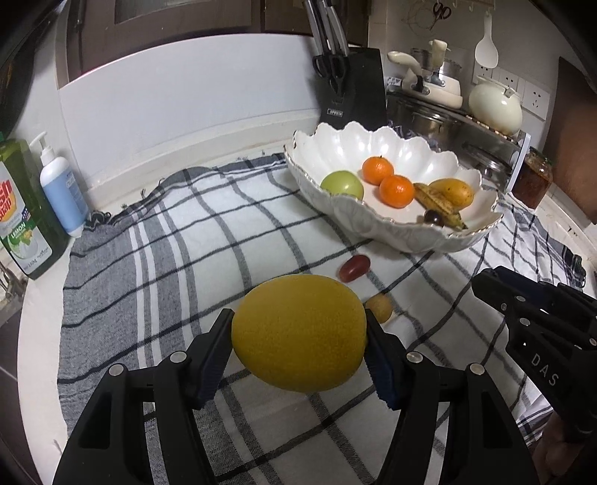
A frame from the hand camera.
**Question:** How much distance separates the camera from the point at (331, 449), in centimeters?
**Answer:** 10.7 centimeters

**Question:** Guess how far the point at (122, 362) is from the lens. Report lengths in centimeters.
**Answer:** 13.7 centimeters

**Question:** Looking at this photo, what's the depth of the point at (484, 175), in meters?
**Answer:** 0.432 meters

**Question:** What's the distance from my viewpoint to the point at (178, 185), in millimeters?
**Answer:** 318 millimeters

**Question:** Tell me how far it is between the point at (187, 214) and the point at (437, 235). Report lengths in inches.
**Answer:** 11.1 inches

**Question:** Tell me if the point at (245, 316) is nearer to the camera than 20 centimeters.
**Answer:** yes

